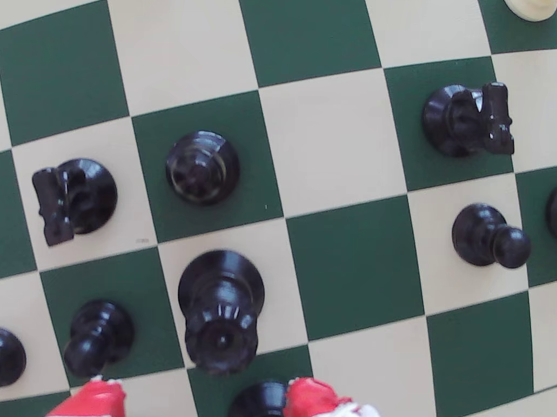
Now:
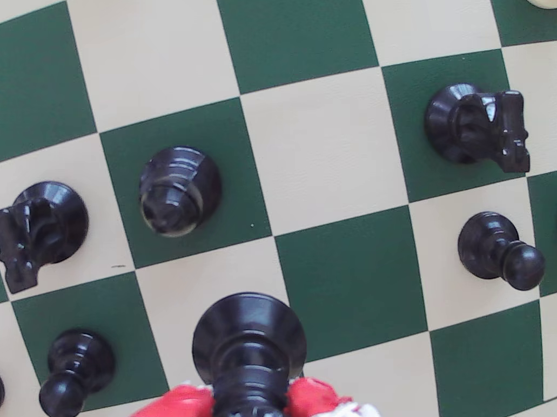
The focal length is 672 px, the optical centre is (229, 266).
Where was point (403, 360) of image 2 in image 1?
[401, 343]
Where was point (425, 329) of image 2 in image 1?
[422, 314]
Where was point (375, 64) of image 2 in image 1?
[378, 66]
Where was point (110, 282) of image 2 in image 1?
[133, 256]
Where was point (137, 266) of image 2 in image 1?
[159, 241]
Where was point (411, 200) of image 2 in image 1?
[409, 190]
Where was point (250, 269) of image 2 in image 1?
[263, 248]
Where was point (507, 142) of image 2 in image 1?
[493, 127]
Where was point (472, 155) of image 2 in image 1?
[464, 145]
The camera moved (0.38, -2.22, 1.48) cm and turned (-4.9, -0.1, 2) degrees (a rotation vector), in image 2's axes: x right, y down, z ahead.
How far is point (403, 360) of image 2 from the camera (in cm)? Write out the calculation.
Match in image 1: (401, 343)
Lens distortion: too large to triangulate
Estimated depth ≈ 18.0 cm
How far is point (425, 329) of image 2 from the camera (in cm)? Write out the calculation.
Match in image 1: (422, 314)
Lens distortion: too large to triangulate
Estimated depth ≈ 17.7 cm
